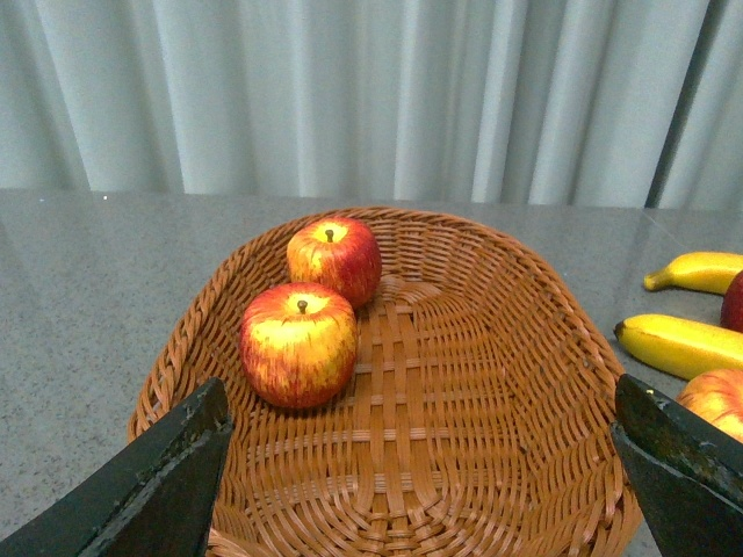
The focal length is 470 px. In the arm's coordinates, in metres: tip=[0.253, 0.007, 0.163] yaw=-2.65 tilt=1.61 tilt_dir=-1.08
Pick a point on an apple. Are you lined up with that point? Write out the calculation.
Apple: pixel (333, 252)
Where the gripper would land if it went straight down: below the picture
Gap right in the picture ≈ -0.033 m
Gap up in the picture ≈ 0.220 m
Picture right, in the arm's axes = (cos(yaw), sin(yaw)) = (cos(-2.65), sin(-2.65)) = (-0.882, -0.472)
Picture up, in the arm's axes = (-sin(yaw), cos(yaw)) = (0.472, -0.882)
Move = gap right * picture right + gap up * picture up = -0.033 * (-0.882, -0.472) + 0.220 * (0.472, -0.882) = (0.133, -0.178) m
Goal = tip + move = (0.253, 0.007) + (0.133, -0.178) = (0.386, -0.171) m
Length of the move = sqrt(0.133^2 + (-0.178)^2) = 0.222 m
Lined up (within 0.02 m)? 0.222 >= 0.02, so no
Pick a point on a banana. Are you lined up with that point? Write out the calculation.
Banana: pixel (679, 347)
Where the gripper would land if it went straight down: below the picture
Gap right in the picture ≈ 0.207 m
Gap up in the picture ≈ 0.181 m
Picture right, in the arm's axes = (cos(yaw), sin(yaw)) = (cos(-2.65), sin(-2.65)) = (-0.882, -0.472)
Picture up, in the arm's axes = (-sin(yaw), cos(yaw)) = (0.472, -0.882)
Move = gap right * picture right + gap up * picture up = 0.207 * (-0.882, -0.472) + 0.181 * (0.472, -0.882) = (-0.097, -0.257) m
Goal = tip + move = (0.253, 0.007) + (-0.097, -0.257) = (0.156, -0.250) m
Length of the move = sqrt((-0.097)^2 + (-0.257)^2) = 0.275 m
Lined up (within 0.02 m)? 0.275 >= 0.02, so no
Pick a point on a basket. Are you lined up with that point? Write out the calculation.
Basket: pixel (462, 443)
Where the gripper would land if it went straight down: below the picture
Gap right in the picture ≈ 0.046 m
Gap up in the picture ≈ 0.108 m
Picture right, in the arm's axes = (cos(yaw), sin(yaw)) = (cos(-2.65), sin(-2.65)) = (-0.882, -0.472)
Picture up, in the arm's axes = (-sin(yaw), cos(yaw)) = (0.472, -0.882)
Move = gap right * picture right + gap up * picture up = 0.046 * (-0.882, -0.472) + 0.108 * (0.472, -0.882) = (0.010, -0.117) m
Goal = tip + move = (0.253, 0.007) + (0.010, -0.117) = (0.263, -0.110) m
Length of the move = sqrt(0.010^2 + (-0.117)^2) = 0.117 m
Lined up (within 0.02 m)? 0.117 >= 0.02, so no
